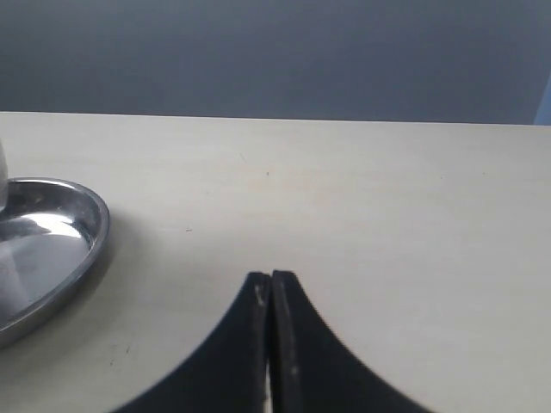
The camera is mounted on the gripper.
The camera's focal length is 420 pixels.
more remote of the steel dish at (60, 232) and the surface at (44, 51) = surface at (44, 51)
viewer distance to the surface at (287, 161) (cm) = 52.6
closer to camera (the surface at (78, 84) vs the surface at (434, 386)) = surface at (434, 386)
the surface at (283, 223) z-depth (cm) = 42.0
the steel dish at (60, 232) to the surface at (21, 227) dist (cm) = 3.9
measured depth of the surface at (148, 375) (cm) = 28.0
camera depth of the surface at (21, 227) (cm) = 40.8
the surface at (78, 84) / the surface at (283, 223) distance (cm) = 75.6
